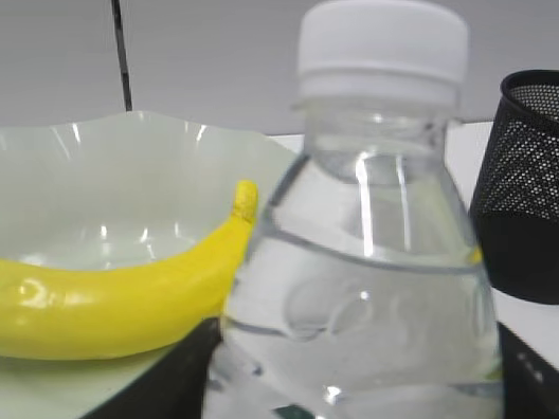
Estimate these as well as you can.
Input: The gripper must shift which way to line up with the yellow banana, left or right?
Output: left
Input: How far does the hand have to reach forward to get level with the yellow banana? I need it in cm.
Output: 6.8
